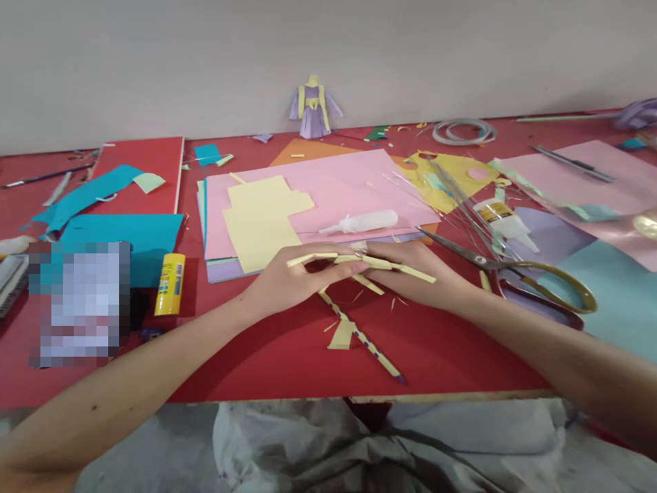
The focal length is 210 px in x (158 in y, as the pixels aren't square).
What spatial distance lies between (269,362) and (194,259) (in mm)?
190

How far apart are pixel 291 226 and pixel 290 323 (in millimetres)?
166

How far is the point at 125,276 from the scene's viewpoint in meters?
0.224

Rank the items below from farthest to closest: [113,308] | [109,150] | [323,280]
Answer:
[109,150], [113,308], [323,280]

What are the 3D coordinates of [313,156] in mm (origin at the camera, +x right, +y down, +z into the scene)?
(-30, -215, 382)

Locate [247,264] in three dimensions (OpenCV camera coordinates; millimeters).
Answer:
(-107, 31, 267)

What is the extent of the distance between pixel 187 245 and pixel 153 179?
0.180 metres

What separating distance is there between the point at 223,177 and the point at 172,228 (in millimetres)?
143

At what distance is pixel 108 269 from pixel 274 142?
0.390 m

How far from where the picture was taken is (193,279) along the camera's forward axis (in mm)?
255

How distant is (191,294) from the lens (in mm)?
247

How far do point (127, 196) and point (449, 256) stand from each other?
19.60 inches

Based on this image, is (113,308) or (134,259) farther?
(134,259)

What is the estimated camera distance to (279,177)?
34.4 cm

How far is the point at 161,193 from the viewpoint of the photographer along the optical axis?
31.1 centimetres

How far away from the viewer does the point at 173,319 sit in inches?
9.02

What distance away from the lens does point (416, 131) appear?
441 millimetres

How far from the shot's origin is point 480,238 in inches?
12.81

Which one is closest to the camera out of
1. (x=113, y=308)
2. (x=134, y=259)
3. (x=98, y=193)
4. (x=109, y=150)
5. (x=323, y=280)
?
(x=323, y=280)

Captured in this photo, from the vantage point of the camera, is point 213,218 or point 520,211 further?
point 520,211

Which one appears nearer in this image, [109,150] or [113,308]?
[113,308]

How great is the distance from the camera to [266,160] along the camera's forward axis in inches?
14.54

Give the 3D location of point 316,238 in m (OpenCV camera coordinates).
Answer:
(-0.019, -0.016, 0.298)
